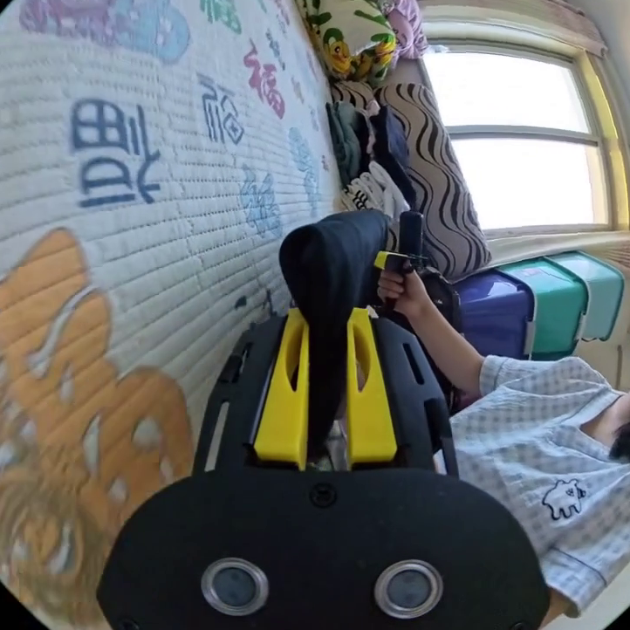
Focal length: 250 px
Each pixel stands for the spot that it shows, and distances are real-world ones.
Going straight from pixel (520,243) to pixel (469,231) covers 39 centimeters.
By my estimate, pixel (473,147) is 108 centimeters from the camera.
The distance between the lens and pixel (204,193) is 15 centimeters.
Pixel (469,231) appears at a camera distance of 91 centimeters.
Seen from the camera, pixel (520,243) lies at a depth of 97 centimeters.
How much farther pixel (370,148) is than pixel (295,397) from the camera: 58 centimeters.
By my estimate, pixel (407,416) is 7 centimeters from the camera.
Taking depth into account, pixel (370,148) and pixel (204,193) are 72 centimeters apart.
